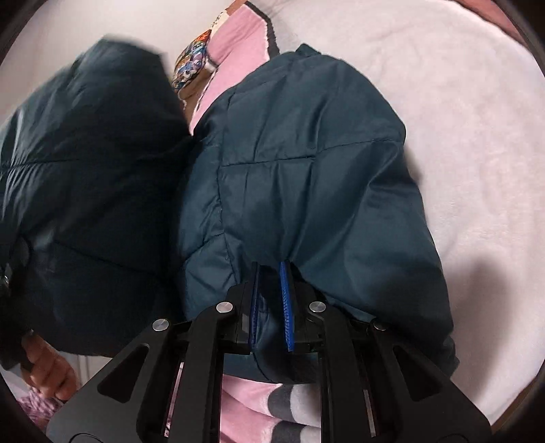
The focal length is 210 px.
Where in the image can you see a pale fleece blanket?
(460, 119)

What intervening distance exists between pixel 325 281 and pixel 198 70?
1284mm

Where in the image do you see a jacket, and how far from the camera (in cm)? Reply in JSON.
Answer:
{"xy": [307, 170], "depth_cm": 10.7}

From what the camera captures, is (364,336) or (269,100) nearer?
(364,336)

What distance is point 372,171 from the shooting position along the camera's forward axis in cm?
9.1

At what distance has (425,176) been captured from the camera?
0.371 feet

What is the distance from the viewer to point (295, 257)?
110 mm

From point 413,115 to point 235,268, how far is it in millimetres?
182

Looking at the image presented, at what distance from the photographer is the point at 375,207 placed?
0.295 feet

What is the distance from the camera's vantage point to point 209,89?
72.2 centimetres

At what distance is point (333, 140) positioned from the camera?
0.104 metres

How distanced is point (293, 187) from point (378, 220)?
47 mm

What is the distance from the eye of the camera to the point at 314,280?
10.2 cm

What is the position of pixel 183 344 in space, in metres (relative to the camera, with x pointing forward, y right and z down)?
(0.062, -0.032, 0.047)

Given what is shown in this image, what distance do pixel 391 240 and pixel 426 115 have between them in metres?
0.124

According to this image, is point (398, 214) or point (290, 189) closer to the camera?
point (398, 214)

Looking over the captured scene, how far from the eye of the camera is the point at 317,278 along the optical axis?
0.101m

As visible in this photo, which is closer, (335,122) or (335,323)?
(335,323)

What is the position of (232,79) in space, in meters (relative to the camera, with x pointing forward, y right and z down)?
(0.521, -0.111, -0.423)
